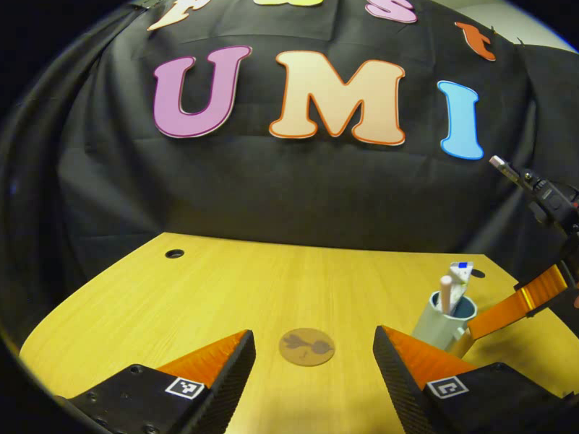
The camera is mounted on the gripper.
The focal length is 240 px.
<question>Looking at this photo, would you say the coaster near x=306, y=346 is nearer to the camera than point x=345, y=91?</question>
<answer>Yes</answer>
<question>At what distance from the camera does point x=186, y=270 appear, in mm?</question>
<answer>The depth is 491 millimetres.</answer>
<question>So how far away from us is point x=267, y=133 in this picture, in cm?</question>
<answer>Point x=267, y=133 sits about 54.3 centimetres away.</answer>
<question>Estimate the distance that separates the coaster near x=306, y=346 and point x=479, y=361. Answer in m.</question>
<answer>About 0.299 metres.</answer>
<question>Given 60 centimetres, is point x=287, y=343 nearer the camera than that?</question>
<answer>Yes</answer>
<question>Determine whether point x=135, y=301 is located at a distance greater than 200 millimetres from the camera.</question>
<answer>Yes</answer>
